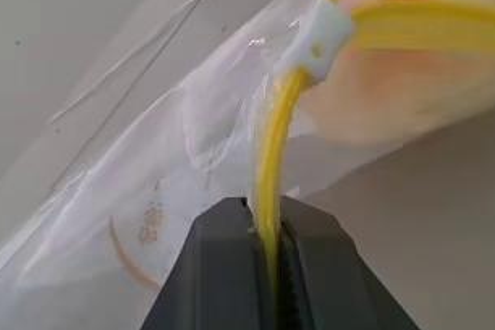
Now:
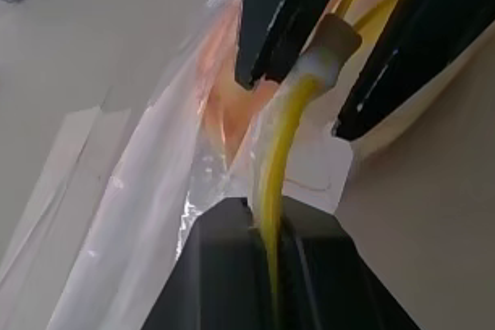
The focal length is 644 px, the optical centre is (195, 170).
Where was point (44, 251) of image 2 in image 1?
[135, 82]
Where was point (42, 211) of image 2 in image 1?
[136, 40]
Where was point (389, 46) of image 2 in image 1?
on the gripper
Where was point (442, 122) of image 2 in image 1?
out of view
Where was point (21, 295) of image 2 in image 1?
[102, 117]
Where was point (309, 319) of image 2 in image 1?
on the gripper
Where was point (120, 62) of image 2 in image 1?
out of view
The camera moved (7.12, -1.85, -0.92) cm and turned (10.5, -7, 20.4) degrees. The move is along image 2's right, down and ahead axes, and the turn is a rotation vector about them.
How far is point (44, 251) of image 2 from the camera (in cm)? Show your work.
In image 1: (135, 82)
Lens distortion: small
With the camera's turn undone = (135, 82) rotated by (-10.5, 7, -20.4) degrees = (207, 211)
Parallax in x = 207 - 44 = 163 px
Pixels from centre = 207 - 195 = 12 px
Depth = (focal length × move right - pixels from centre × move ahead) / parallax = (644 × 7.12 - 12 × (-0.92)) / 163 = (4585.28 - (-11.04)) / 163 = 4596.32 / 163 = 28.2 cm
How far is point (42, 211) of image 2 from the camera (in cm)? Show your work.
In image 1: (136, 40)
Lens distortion: small
With the camera's turn undone = (136, 40) rotated by (-10.5, 7, -20.4) degrees = (194, 172)
Parallax in x = 194 - 42 = 152 px
Pixels from centre = 194 - 195 = -1 px
Depth = (focal length × move right - pixels from centre × move ahead) / parallax = (644 × 7.12 - (-1) × (-0.92)) / 152 = (4585.28 - 0.92) / 152 = 4584.36 / 152 = 30.2 cm
